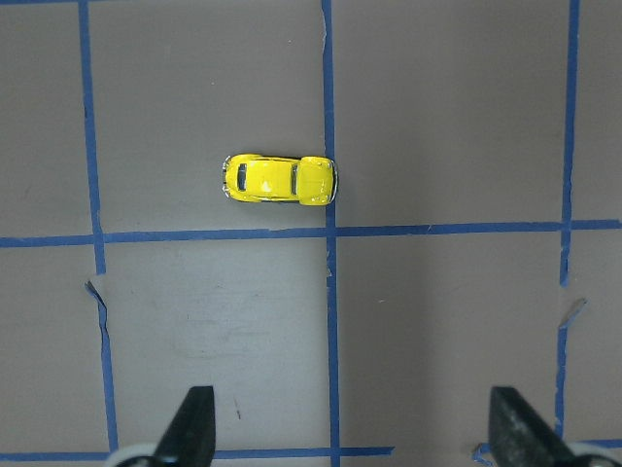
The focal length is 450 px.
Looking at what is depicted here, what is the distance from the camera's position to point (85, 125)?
0.452 meters

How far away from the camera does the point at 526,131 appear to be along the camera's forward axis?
0.450m

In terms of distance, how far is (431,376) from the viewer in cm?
47.8

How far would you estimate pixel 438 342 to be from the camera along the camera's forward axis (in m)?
0.474

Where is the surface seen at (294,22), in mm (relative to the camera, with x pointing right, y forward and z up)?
(-18, 440, 208)

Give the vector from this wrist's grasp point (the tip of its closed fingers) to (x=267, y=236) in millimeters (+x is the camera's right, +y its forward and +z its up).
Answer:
(-60, 304, 56)

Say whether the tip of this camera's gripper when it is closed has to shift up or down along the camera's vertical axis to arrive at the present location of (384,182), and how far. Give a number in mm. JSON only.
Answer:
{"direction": "up", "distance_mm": 111}

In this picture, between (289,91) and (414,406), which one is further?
(414,406)

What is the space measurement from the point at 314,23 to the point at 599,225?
35.2 cm

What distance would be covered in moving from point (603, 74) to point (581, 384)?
12.60 inches

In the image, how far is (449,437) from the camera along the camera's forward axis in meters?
0.486

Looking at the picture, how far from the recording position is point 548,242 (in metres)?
0.462

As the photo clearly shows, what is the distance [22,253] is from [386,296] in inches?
14.95

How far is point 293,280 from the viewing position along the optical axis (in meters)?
0.469

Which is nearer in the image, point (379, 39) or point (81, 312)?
point (379, 39)

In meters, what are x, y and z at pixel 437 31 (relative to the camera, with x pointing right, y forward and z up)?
(0.121, 0.440, 0.199)

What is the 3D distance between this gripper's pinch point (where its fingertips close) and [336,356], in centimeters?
32.4

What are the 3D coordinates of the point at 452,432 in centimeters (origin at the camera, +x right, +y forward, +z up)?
(14.9, 48.5, -21.2)

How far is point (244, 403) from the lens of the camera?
483mm

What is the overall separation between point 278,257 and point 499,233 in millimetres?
227

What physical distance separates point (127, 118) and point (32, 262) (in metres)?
0.180

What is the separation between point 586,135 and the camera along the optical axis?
450 mm

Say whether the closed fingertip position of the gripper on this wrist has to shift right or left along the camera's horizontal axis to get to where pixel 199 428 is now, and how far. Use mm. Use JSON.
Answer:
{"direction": "left", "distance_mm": 45}

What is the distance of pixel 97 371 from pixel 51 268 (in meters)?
0.119

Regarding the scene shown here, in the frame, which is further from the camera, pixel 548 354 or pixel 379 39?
pixel 548 354
